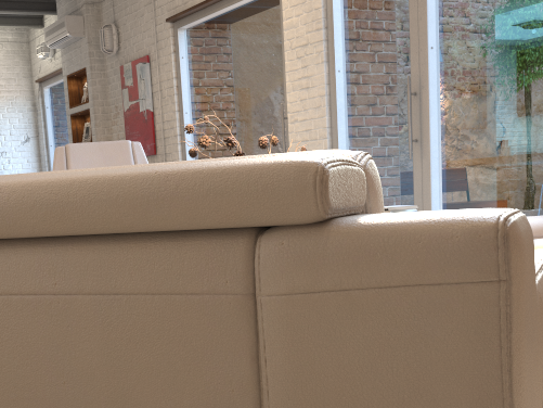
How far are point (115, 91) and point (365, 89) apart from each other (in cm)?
446

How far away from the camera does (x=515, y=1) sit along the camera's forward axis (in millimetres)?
5498

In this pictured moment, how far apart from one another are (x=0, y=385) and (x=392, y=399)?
666 millimetres

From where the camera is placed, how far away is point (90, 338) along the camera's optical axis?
4.83 ft

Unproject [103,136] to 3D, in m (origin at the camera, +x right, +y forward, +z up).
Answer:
(-1.86, 10.67, 0.73)

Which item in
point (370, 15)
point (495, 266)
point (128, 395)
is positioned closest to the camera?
point (495, 266)

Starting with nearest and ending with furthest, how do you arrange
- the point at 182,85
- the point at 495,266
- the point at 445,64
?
the point at 495,266, the point at 445,64, the point at 182,85

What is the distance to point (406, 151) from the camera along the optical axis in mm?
6357

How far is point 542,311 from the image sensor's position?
155cm

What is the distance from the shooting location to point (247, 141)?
821 cm

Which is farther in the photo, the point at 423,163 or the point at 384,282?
the point at 423,163

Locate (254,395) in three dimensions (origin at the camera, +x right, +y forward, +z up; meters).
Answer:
(-0.03, 1.38, -0.28)

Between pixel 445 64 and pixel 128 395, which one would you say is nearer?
pixel 128 395

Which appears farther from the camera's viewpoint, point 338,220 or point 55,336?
point 55,336

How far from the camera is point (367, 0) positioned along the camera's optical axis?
666 centimetres

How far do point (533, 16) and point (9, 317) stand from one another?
4.43 m

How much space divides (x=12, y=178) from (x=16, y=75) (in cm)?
1193

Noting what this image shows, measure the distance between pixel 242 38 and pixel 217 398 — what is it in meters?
6.99

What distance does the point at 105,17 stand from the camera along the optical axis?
10.6 m

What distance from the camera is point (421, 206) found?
6.15 m

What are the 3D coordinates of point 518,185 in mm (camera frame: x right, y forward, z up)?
(1393, 5493, 94)

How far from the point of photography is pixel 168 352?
1.43 m

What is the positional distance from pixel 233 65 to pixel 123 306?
703 cm
